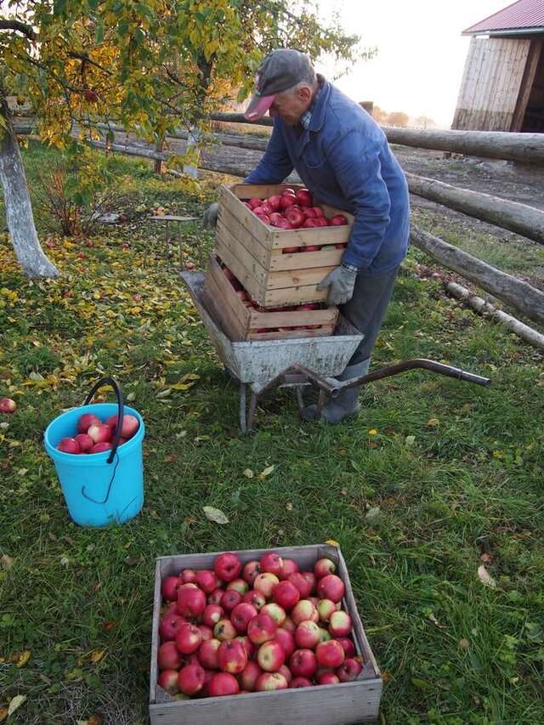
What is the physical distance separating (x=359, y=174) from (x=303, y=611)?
2.23 m

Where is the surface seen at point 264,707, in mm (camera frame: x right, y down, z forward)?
(-27, 1274, 2021)

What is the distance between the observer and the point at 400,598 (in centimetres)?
275

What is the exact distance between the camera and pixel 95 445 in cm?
284

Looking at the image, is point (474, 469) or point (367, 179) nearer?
point (367, 179)

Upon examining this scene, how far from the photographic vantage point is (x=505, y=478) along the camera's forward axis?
3562 millimetres

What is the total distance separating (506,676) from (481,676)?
0.10m

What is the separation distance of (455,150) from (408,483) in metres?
3.64

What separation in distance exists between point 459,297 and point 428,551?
150 inches

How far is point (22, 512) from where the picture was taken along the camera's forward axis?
10.3 feet

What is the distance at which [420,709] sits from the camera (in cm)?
232

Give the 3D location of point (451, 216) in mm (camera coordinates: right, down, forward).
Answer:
(3258, -2649, 9922)

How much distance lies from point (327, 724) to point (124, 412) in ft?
5.94

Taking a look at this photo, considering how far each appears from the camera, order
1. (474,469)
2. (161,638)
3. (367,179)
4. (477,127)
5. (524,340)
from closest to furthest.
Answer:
(161,638), (367,179), (474,469), (524,340), (477,127)

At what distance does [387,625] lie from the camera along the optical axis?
8.55ft

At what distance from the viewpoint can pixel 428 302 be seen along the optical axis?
5969 millimetres

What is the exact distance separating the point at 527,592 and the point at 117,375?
330 centimetres

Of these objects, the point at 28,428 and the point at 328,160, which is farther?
the point at 28,428

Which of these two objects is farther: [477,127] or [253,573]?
[477,127]

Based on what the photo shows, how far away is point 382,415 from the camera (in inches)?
163

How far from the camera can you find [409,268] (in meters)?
6.73

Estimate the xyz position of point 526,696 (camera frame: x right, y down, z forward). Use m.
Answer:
(1.09, 1.43, 2.34)

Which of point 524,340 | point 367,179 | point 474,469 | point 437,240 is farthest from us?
point 437,240
